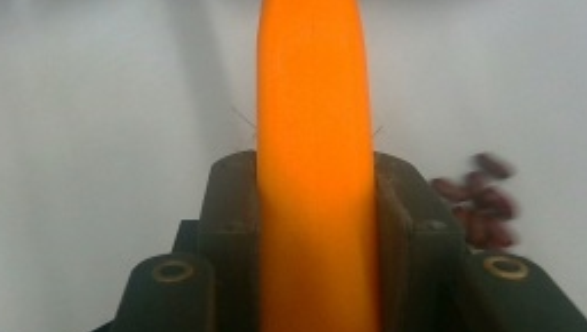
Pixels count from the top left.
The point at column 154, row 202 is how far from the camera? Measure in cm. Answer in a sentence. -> The camera sees the point at column 154, row 202 at a depth of 19.8 cm.
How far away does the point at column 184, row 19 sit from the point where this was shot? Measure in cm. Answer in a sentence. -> From the viewpoint of this photo, the point at column 184, row 19 is 22.1 cm away.
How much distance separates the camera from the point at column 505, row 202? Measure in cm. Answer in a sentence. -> Along the camera's viewing axis, the point at column 505, row 202 is 19.6 cm out.
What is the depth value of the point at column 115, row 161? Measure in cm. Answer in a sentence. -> From the viewpoint of this photo, the point at column 115, row 161 is 20.3 cm away.
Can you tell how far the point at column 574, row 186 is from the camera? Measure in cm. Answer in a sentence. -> Seen from the camera, the point at column 574, row 186 lies at a depth of 19.8 cm.
